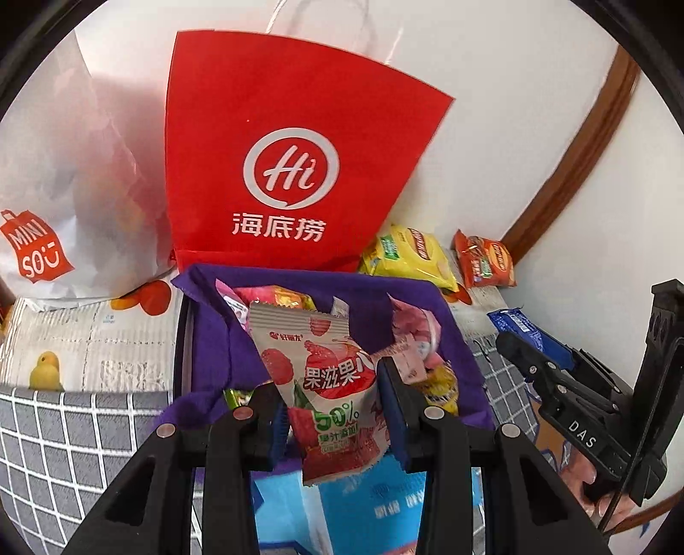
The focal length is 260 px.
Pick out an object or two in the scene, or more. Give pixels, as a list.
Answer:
- white plastic Miniso bag (63, 192)

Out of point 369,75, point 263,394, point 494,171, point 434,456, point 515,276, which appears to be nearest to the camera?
point 434,456

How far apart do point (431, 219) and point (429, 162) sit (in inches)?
5.02

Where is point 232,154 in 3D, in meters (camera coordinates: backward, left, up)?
(-0.179, 0.084, 0.115)

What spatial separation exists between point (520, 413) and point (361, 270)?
0.343 m

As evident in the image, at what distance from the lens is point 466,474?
47 millimetres

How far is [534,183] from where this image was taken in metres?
0.426

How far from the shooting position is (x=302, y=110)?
163 millimetres

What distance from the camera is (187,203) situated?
203mm

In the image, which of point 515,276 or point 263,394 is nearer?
point 263,394

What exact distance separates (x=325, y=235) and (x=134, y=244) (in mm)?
207

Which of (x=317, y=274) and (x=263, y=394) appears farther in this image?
(x=317, y=274)

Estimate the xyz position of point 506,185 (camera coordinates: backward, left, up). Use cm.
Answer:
(-41.8, -34.5, 22.7)

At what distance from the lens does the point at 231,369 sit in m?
0.233

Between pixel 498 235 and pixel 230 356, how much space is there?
24.93 inches

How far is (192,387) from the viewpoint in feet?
0.663

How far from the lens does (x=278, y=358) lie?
88 millimetres

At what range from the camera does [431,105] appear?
168 mm
